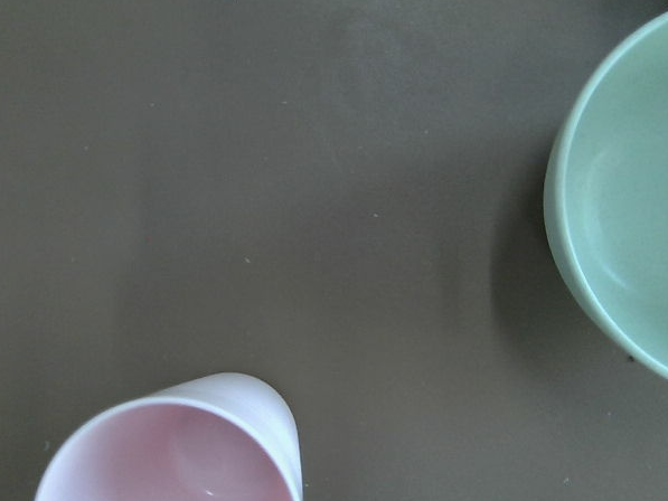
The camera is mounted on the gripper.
Query: What's the camera's distance to the surface at x=204, y=303?
Result: around 0.226 meters
Query: What's the camera's distance to the surface at x=323, y=309?
Result: around 0.225 meters
Query: What's the camera's distance to the surface at x=533, y=425?
Result: around 0.222 meters
Query: What's the camera's distance to the surface at x=260, y=202?
Result: around 0.227 meters
Query: What's the camera's distance to the surface at x=193, y=258?
Result: around 0.227 meters
Query: What's the camera's distance to the surface at x=481, y=156?
Result: around 0.225 meters
Query: How much distance lies between the surface at x=193, y=258 and the surface at x=204, y=303, point to point?
Result: around 0.020 meters
